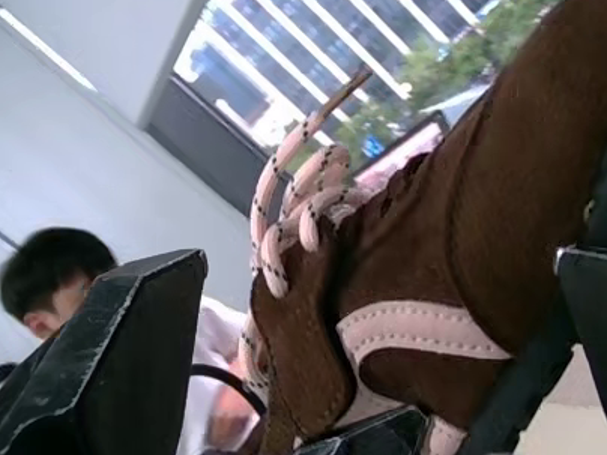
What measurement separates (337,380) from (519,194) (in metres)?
0.06

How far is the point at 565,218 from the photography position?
0.343ft

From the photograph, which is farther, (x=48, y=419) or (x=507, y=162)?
(x=507, y=162)

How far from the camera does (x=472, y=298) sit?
113 millimetres

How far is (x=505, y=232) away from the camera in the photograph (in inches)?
4.30

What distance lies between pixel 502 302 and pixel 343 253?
0.04m

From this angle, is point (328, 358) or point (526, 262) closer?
point (526, 262)

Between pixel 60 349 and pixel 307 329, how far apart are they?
0.08 m

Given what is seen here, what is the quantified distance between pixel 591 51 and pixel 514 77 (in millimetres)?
16

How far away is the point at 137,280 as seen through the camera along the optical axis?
77mm

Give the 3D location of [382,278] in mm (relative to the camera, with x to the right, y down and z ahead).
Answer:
(17, 11, 128)

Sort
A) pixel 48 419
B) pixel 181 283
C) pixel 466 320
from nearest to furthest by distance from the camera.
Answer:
pixel 48 419 < pixel 181 283 < pixel 466 320

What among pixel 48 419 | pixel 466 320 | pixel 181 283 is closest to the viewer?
pixel 48 419

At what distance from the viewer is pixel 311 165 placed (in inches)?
6.07

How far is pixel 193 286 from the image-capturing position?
3.90 inches

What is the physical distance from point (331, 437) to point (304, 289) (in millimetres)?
40

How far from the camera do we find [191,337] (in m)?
0.10

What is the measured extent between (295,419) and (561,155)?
0.310 ft

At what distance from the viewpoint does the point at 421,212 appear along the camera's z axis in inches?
4.82

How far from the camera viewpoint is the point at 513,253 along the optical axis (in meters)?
0.11

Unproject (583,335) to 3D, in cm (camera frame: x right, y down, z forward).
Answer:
(4.7, 1.8, 9.6)

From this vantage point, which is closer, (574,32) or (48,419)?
(48,419)

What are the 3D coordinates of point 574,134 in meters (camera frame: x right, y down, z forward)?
(0.048, -0.016, 0.102)
